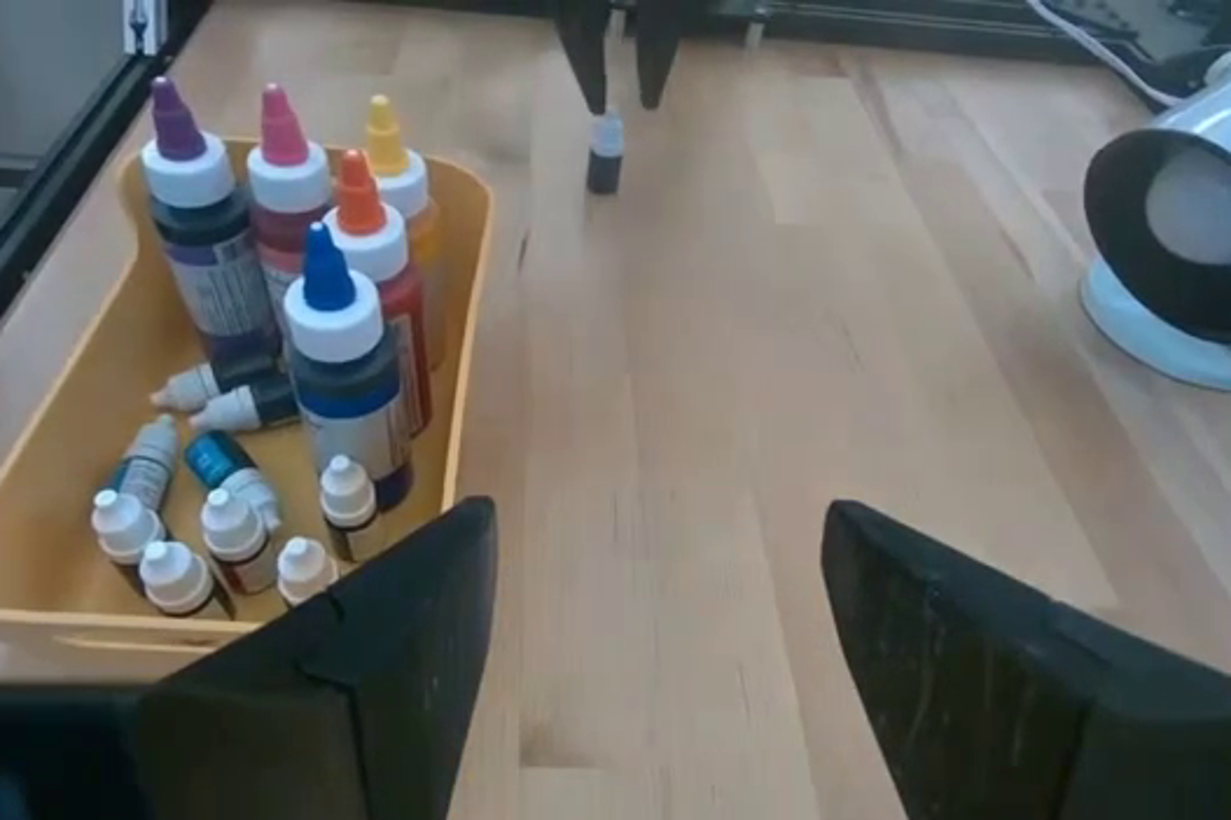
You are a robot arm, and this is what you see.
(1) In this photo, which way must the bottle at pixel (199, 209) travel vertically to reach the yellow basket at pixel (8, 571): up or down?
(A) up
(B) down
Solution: B
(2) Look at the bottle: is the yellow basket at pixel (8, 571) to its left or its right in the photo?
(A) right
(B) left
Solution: B
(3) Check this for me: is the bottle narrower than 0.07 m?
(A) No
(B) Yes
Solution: B
